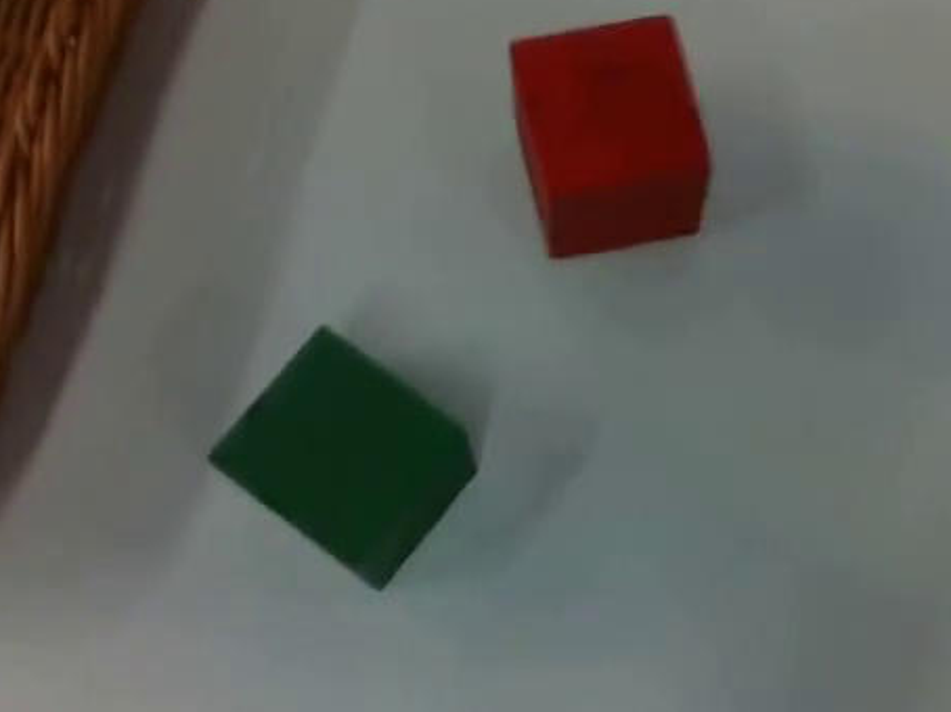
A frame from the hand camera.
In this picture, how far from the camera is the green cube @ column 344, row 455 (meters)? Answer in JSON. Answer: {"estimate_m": 0.345}
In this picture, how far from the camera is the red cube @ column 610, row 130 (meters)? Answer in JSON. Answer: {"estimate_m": 0.366}
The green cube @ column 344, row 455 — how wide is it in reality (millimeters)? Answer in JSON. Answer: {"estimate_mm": 62}
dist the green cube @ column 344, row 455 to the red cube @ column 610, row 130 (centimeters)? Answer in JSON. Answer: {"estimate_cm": 12.0}
